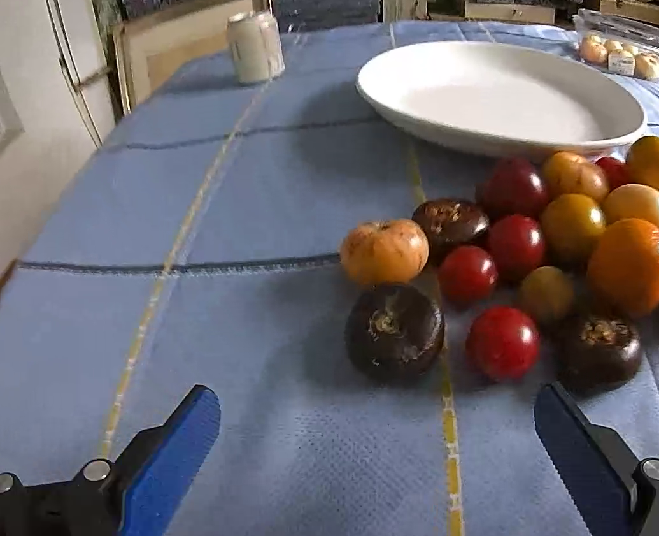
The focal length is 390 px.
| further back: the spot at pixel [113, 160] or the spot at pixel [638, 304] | the spot at pixel [113, 160] |
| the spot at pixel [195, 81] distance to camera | 49.0cm |
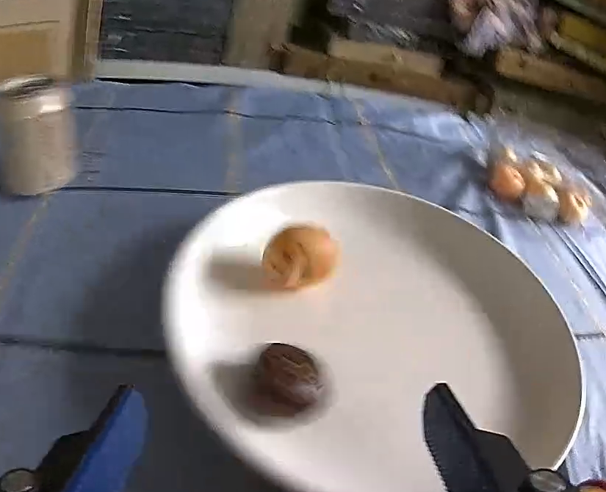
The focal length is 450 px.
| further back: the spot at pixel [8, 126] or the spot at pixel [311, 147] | the spot at pixel [311, 147] |
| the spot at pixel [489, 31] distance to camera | 110.9cm |
